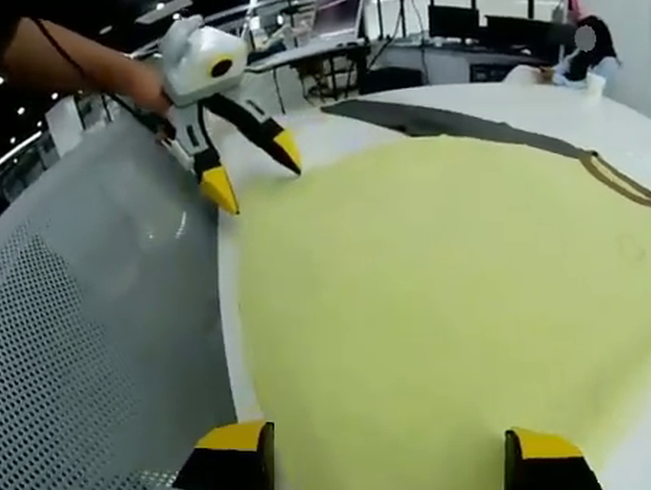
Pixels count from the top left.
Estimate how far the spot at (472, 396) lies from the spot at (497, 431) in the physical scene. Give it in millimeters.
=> approximately 22 millimeters
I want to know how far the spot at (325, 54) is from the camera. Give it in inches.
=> approximately 24.7 inches
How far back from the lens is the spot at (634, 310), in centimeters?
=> approximately 11.7 centimeters
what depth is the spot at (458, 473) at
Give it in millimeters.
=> approximately 93 millimeters
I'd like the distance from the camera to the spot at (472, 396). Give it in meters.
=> approximately 0.118 meters
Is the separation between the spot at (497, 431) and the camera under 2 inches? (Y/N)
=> N
